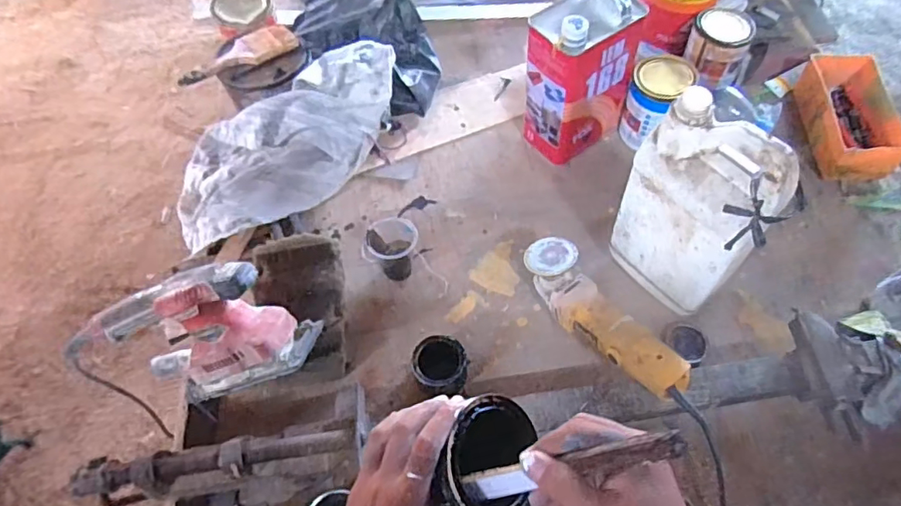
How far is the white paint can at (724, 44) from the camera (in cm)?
102.3
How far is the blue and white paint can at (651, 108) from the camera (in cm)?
95.7
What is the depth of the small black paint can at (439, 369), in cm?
76.2
